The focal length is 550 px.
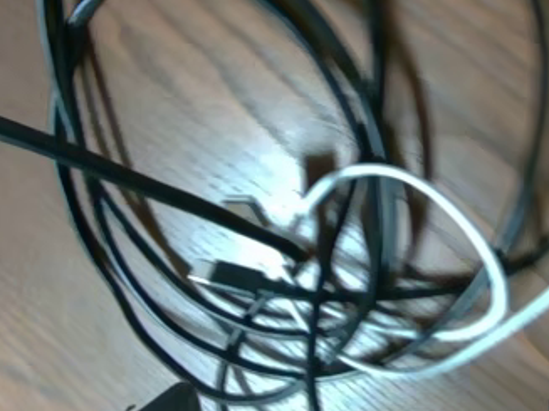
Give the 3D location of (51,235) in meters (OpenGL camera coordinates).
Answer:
(-0.100, -0.014, -0.266)

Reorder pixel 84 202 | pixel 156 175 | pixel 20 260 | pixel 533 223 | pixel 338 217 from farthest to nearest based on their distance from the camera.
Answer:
pixel 20 260
pixel 84 202
pixel 156 175
pixel 338 217
pixel 533 223

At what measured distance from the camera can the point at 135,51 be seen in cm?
21.6

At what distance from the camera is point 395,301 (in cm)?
19.5

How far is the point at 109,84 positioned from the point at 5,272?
0.122 meters

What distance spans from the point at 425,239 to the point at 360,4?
0.261 ft

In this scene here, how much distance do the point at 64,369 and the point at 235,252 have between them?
0.434ft

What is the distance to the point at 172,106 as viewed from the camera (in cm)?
21.5

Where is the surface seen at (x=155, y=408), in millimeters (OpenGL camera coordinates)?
(-18, -31, -85)

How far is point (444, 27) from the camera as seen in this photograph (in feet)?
0.532

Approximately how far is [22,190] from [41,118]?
38 millimetres

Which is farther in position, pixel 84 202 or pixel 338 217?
pixel 84 202

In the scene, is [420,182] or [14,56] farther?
[14,56]

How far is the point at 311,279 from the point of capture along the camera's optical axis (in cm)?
20.8

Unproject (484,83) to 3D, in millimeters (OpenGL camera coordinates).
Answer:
(64, 38, -161)

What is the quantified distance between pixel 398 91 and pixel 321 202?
0.159ft

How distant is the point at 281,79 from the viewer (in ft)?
0.630

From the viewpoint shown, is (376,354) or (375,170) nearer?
(375,170)

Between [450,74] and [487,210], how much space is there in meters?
0.045

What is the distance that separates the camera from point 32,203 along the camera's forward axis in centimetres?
26.5

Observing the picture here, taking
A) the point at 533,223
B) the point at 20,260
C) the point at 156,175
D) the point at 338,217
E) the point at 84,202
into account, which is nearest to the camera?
the point at 533,223

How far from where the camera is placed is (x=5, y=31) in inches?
9.54

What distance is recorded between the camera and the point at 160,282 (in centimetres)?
24.5
